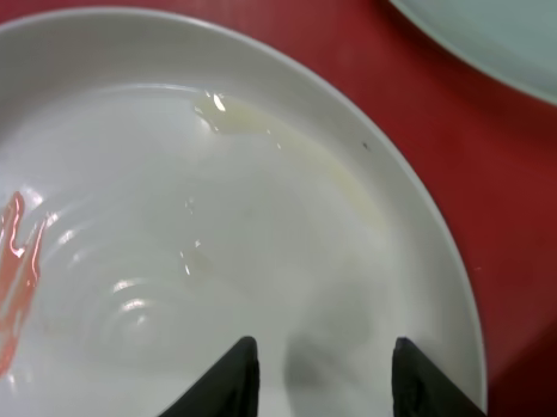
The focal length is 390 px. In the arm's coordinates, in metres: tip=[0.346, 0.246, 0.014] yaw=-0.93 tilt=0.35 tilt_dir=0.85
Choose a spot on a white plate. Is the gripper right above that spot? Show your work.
White plate: at (228, 202)
Where the gripper would land: (328, 331)
Offset right in the image ≈ -0.029 m
Offset up in the image ≈ 0.037 m
Image right, in the arm's axes = (cos(yaw), sin(yaw)) = (cos(-0.93), sin(-0.93)) = (0.598, -0.802)
Image up, in the arm's axes = (-sin(yaw), cos(yaw)) = (0.802, 0.598)
Move = offset right × image right + offset up × image up = -0.029 × (0.598, -0.802) + 0.037 × (0.802, 0.598) = (0.012, 0.045) m
Goal = tip + move = (0.346, 0.246) + (0.012, 0.045) = (0.358, 0.291) m
Length of the move = √(0.012² + 0.045²) = 0.047 m
Lined up (within 0.02 m)? 0.047 ≥ 0.02, so no
